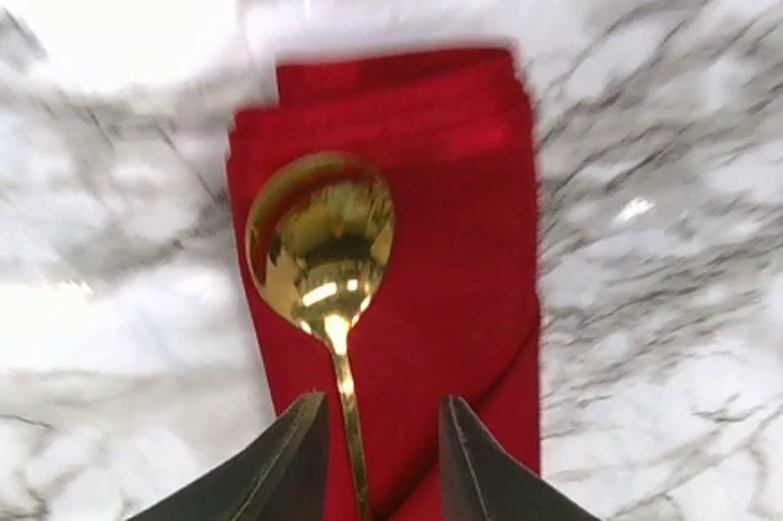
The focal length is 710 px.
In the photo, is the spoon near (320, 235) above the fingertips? yes
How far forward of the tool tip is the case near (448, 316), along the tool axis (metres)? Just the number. 0.052
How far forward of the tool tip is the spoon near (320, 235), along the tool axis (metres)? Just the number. 0.046
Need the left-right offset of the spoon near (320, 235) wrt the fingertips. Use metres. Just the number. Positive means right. -0.015
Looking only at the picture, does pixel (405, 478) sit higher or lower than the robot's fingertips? lower
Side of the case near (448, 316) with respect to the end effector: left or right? right
